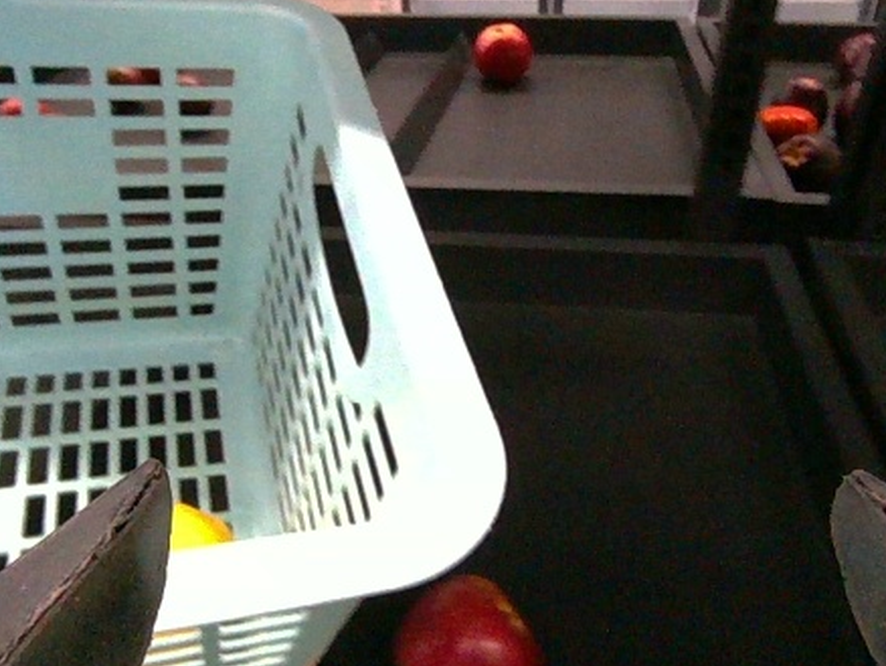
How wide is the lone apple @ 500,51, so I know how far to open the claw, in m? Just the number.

0.10

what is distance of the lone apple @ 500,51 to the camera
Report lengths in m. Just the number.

1.27

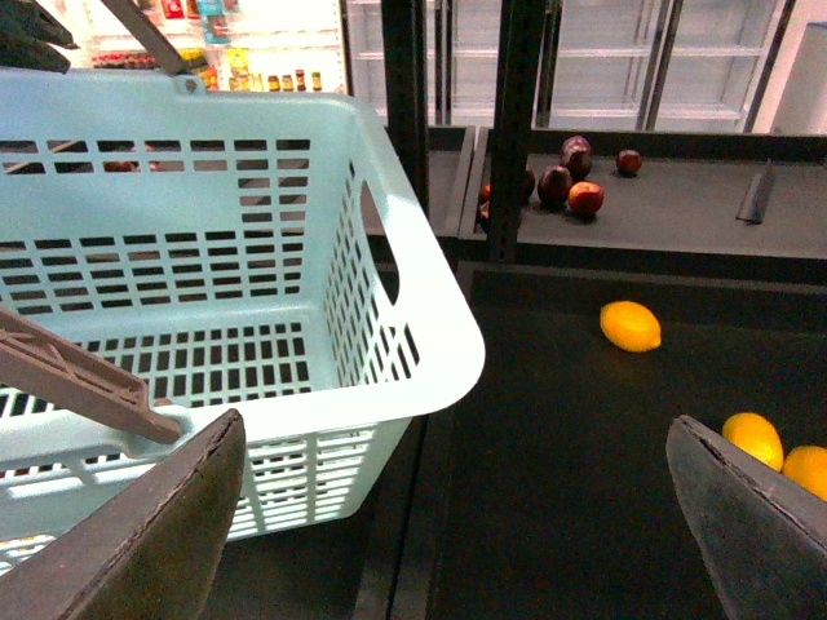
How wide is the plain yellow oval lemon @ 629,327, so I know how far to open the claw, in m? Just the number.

0.08

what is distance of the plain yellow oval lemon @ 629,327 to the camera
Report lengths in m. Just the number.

0.75

